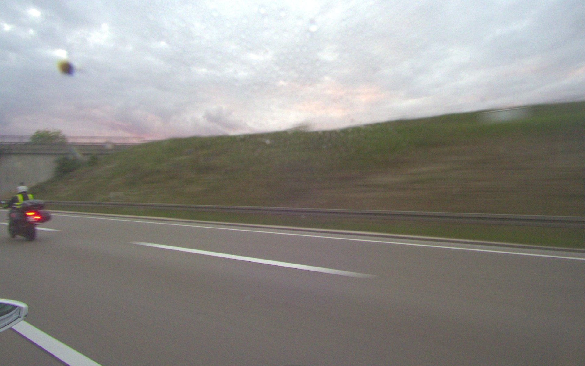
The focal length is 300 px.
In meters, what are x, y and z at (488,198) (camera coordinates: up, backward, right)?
(-0.37, -12.18, 7.97)

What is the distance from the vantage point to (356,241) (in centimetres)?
881

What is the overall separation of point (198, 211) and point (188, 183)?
5.17 meters

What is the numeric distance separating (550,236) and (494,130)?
805cm

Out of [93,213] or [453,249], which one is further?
[93,213]

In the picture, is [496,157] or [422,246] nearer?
[422,246]

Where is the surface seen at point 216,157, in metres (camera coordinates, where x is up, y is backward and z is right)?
(2.53, -25.57, -6.52)

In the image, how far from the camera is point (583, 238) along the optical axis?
30.1 feet

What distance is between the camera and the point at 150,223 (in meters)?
13.5

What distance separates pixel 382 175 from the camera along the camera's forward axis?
52.2ft

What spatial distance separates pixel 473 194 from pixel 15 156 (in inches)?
2057

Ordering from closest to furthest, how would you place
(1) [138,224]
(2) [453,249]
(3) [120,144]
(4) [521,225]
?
1. (2) [453,249]
2. (4) [521,225]
3. (1) [138,224]
4. (3) [120,144]

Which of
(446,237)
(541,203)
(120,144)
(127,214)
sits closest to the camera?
(446,237)

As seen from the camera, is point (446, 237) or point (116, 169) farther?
point (116, 169)

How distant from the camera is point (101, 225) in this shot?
12907 mm

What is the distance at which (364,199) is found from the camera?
14647mm

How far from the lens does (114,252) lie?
23.9 ft

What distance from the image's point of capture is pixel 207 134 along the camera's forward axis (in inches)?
1236

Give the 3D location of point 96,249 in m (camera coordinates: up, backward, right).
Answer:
(-1.49, -7.65, -5.02)

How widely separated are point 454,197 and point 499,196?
1.58 meters

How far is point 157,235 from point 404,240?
787 centimetres

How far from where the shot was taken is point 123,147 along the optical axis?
41.0 meters

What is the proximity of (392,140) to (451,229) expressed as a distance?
836 centimetres
